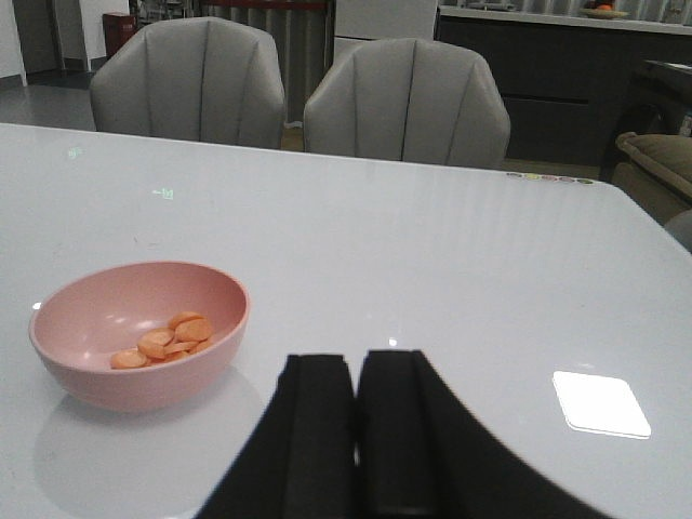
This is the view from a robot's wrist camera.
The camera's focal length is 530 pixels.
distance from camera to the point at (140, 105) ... 1337 millimeters
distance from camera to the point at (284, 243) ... 596 millimeters
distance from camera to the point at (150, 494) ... 298 millimeters
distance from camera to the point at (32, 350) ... 401 millimeters
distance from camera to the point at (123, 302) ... 400 millimeters
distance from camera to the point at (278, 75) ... 1292 millimeters
